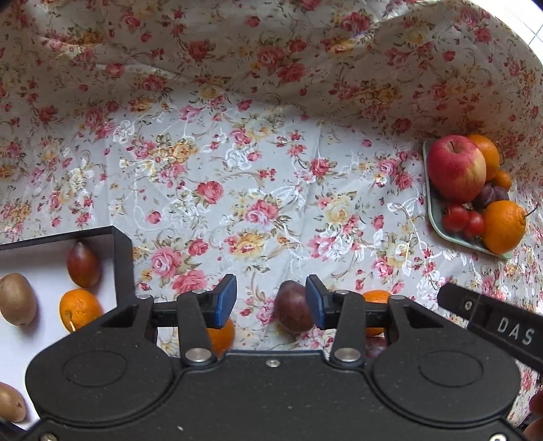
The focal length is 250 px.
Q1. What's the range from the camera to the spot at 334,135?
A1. Roughly 26.9 centimeters.

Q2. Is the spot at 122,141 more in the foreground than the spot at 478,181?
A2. No.

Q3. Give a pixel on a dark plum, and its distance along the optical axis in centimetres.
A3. 293,310, 17.6 centimeters

